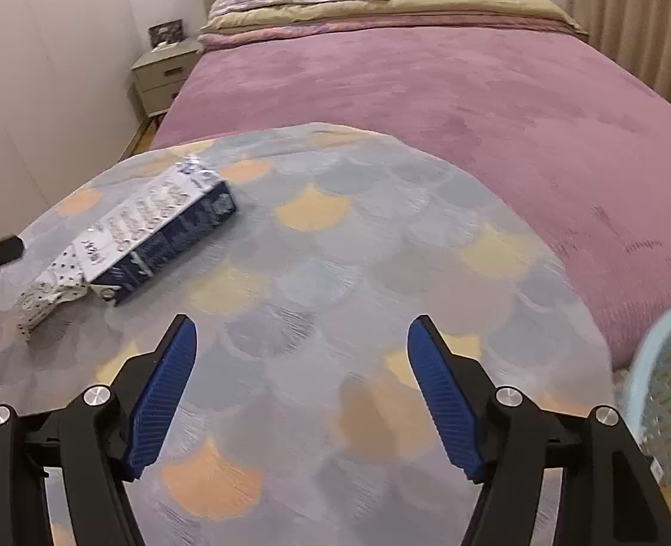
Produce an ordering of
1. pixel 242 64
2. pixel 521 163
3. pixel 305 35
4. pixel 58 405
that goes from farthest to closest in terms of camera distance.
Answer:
pixel 305 35
pixel 242 64
pixel 521 163
pixel 58 405

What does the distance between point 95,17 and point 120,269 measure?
1.890 meters

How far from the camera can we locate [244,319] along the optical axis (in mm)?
233

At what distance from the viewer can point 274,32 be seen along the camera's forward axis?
1.153 meters

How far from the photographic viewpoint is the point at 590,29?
1495 millimetres

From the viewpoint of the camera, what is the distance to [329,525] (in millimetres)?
156

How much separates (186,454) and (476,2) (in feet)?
5.520

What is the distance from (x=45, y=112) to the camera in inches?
38.55

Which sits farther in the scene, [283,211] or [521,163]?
[521,163]

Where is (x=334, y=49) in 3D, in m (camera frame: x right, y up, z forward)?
(0.007, 0.722, 1.043)

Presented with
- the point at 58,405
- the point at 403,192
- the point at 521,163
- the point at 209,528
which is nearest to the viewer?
the point at 209,528

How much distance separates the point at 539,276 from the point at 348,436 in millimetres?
163

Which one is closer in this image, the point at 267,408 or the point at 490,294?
the point at 267,408

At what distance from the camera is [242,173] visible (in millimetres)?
322

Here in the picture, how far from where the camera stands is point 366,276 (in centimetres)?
24.4

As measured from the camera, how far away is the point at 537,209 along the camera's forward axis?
52.3 cm

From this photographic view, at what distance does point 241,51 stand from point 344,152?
110.4 centimetres

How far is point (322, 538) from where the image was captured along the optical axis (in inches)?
5.98

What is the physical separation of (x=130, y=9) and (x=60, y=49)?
2.724ft

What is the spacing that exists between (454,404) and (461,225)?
0.199 meters

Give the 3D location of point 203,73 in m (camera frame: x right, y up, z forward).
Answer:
(-0.432, 0.650, 1.029)

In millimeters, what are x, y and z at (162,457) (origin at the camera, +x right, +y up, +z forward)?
(-97, -111, 179)

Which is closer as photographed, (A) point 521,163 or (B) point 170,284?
(B) point 170,284
